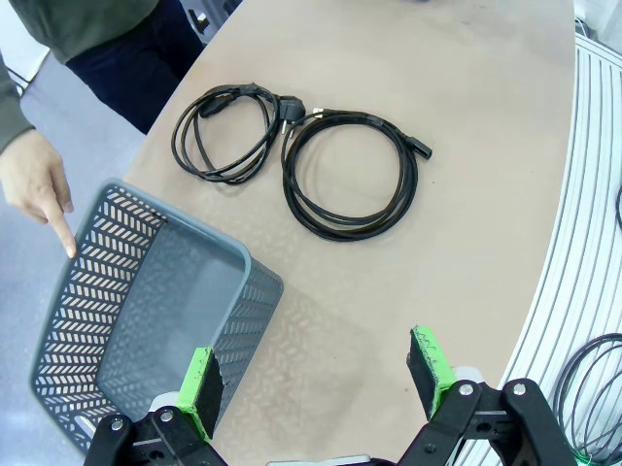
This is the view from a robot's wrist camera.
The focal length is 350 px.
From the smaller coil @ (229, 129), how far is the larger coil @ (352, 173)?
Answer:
7.6 inches.
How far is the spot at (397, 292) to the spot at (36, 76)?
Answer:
133.5 inches.
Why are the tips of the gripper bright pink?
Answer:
They're bright green, not pink.
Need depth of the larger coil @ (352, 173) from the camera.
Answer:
16.6 inches.
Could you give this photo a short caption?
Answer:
A person points at an empty plastic basket beside two coiled black cables on a table.
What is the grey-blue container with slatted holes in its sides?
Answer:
Basket
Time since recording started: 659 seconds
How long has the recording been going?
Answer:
659 seconds
